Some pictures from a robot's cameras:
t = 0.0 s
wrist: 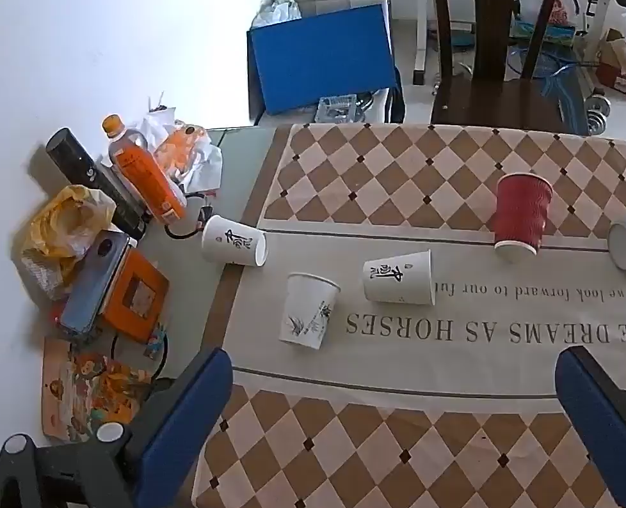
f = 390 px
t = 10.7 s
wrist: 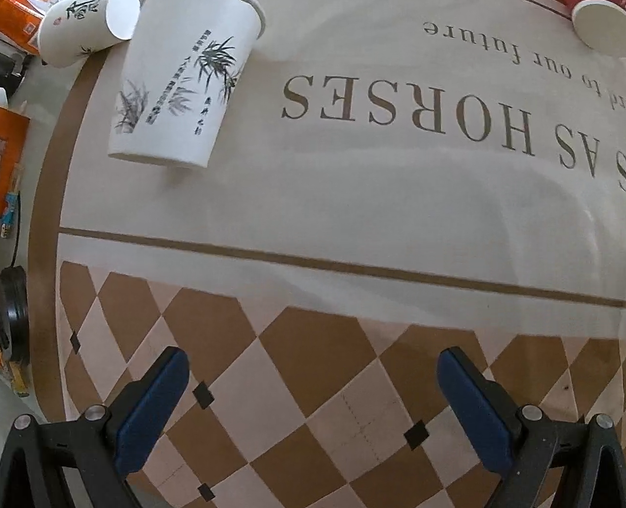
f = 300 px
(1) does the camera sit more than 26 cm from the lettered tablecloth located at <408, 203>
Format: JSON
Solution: {"value": false}
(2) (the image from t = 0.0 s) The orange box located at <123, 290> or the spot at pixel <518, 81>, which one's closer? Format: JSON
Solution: {"value": "orange box located at <123, 290>"}
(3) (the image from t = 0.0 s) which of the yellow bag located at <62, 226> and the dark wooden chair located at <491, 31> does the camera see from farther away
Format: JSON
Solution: {"value": "dark wooden chair"}
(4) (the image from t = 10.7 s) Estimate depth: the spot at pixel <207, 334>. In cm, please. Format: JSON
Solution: {"value_cm": 15.4}
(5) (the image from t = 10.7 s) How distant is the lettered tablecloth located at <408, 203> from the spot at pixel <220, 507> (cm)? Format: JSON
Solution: {"value_cm": 23.4}
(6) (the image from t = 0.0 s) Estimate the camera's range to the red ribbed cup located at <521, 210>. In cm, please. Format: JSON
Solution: {"value_cm": 48.5}
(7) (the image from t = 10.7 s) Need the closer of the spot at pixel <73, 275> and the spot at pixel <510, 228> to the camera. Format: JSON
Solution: {"value": "spot at pixel <510, 228>"}
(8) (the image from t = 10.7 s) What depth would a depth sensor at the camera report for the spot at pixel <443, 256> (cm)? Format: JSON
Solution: {"value_cm": 13.7}
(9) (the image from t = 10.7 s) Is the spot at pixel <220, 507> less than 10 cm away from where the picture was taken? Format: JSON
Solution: {"value": false}
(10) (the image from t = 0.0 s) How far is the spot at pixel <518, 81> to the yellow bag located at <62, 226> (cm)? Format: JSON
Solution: {"value_cm": 145.0}
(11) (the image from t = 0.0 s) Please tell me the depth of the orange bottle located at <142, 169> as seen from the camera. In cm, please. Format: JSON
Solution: {"value_cm": 58.8}
